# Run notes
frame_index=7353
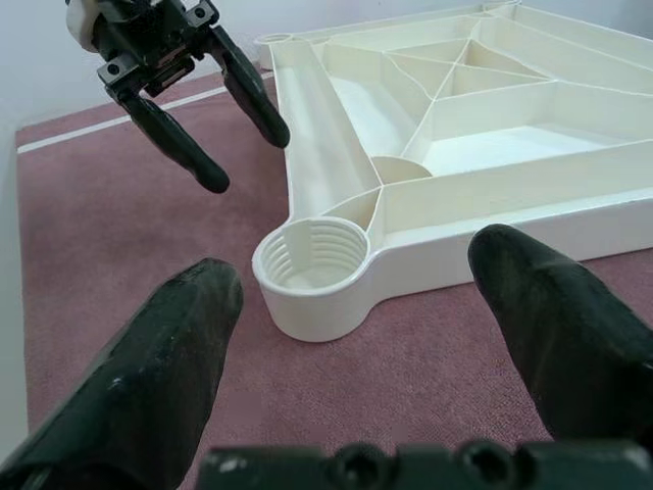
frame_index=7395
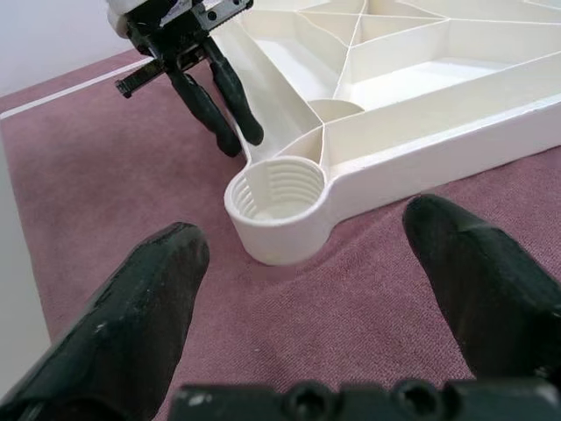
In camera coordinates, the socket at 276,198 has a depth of 222 millimetres.
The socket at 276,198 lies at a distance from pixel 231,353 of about 94 millimetres.
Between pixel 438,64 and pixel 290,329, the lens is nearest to pixel 290,329.
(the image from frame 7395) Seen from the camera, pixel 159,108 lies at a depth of 414 millimetres.
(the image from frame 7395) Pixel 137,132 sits 375 millimetres from the camera.
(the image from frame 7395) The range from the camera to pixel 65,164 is 344 millimetres.
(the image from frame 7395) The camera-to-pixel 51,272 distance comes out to 240 millimetres.
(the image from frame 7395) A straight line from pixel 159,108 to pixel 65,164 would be 122 millimetres long.
